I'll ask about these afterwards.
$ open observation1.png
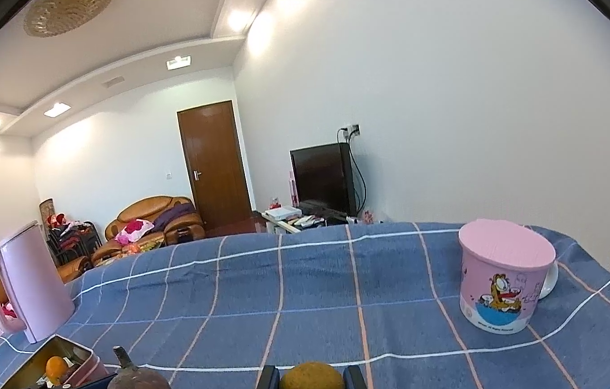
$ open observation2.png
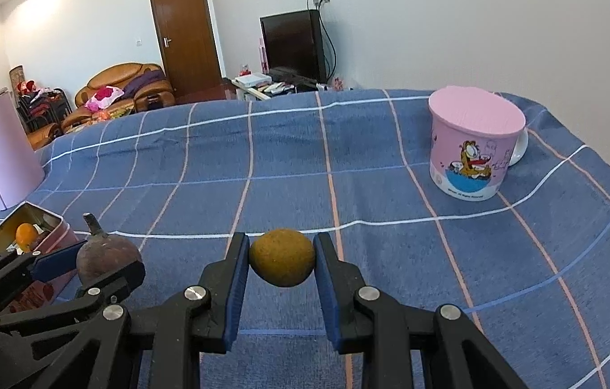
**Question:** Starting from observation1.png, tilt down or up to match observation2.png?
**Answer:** down

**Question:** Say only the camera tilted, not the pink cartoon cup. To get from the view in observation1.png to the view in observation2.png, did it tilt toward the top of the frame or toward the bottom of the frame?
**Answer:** toward the bottom of the frame

